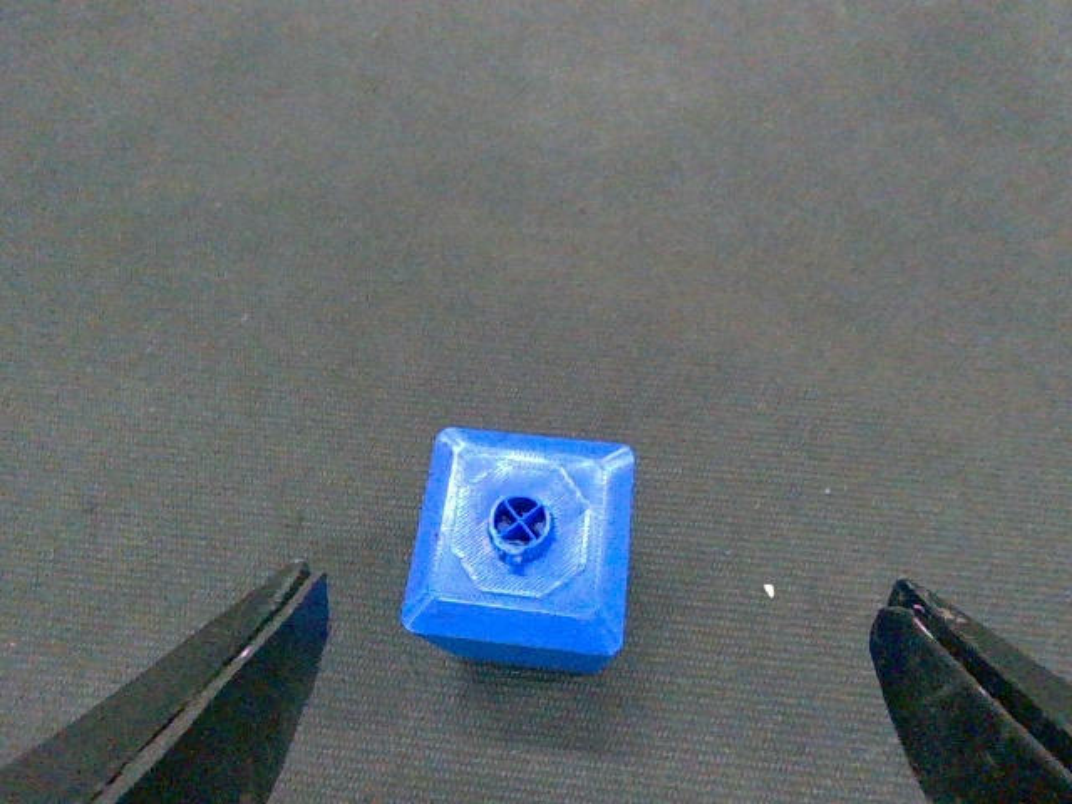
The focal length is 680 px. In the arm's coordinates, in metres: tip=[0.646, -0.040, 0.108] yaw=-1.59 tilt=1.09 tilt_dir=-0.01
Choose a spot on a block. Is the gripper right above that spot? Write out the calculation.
Block: pixel (523, 550)
Where the gripper would land: (602, 631)
Error right in the picture ≈ -0.014 m
Error up in the picture ≈ 0.015 m
Picture right, in the arm's axes = (cos(yaw), sin(yaw)) = (cos(-1.59), sin(-1.59)) = (-0.019, -1.000)
Picture up, in the arm's axes = (-sin(yaw), cos(yaw)) = (1.000, -0.019)
Move = error right × picture right + error up × picture up = -0.014 × (-0.019, -1.000) + 0.015 × (1.000, -0.019) = (0.015, 0.014) m
Target = tip + move = (0.646, -0.040) + (0.015, 0.014) = (0.661, -0.026) m
Distance to move = √(0.015² + 0.014²) = 0.021 m
Lined up (within 0.02 m)? 0.021 ≥ 0.02, so no
